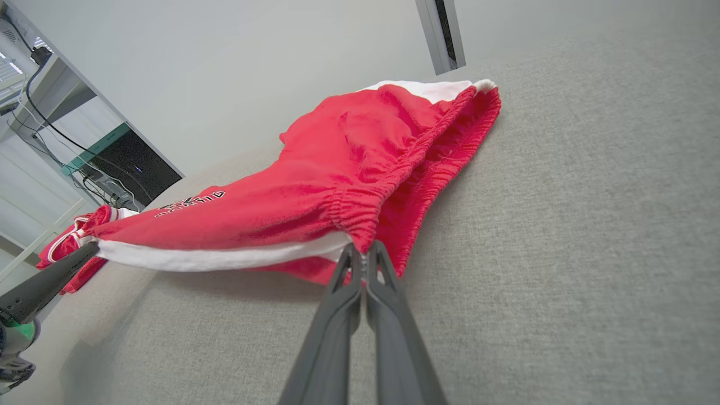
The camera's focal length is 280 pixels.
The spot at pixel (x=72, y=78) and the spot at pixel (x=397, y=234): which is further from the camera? The spot at pixel (x=72, y=78).
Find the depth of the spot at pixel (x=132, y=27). 69.2 centimetres.
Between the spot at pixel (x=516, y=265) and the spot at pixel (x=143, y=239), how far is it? 26.1 centimetres.
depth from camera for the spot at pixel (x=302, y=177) 16.8 centimetres.
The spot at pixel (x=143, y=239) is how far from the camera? 21.8 centimetres.
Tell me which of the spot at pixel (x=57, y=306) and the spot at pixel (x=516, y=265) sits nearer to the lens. The spot at pixel (x=516, y=265).
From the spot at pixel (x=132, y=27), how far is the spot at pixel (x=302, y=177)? 90.2 centimetres.
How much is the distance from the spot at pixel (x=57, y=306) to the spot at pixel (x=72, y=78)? 86.9 centimetres.
